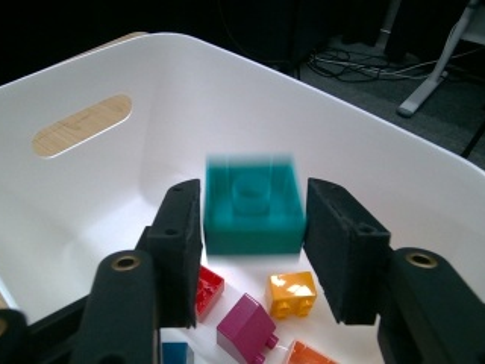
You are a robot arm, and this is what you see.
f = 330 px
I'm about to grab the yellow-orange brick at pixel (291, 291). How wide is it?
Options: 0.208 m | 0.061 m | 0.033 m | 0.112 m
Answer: 0.033 m
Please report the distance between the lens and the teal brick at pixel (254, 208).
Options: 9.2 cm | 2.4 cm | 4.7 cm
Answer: 9.2 cm
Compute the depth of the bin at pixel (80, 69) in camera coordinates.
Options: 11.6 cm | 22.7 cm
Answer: 22.7 cm
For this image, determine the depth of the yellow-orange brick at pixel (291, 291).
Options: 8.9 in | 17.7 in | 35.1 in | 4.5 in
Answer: 8.9 in
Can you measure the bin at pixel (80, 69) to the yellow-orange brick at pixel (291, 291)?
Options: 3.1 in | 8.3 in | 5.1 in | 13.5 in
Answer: 8.3 in
